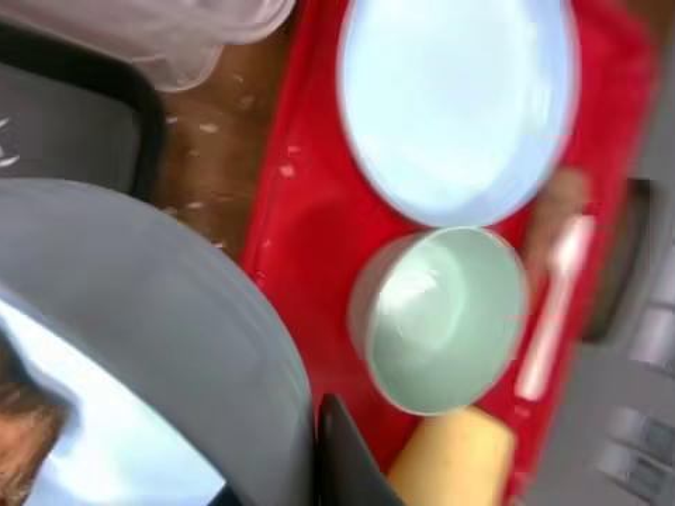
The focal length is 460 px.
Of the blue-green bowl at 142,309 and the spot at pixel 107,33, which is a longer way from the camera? the spot at pixel 107,33
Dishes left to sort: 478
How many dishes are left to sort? 478 dishes
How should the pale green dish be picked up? Grip it gently by the rim and keep it level.
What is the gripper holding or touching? apparently a large grey rounded object
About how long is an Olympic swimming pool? 50 metres
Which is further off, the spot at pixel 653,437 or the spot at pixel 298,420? the spot at pixel 653,437
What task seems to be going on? handling dishes around a tray
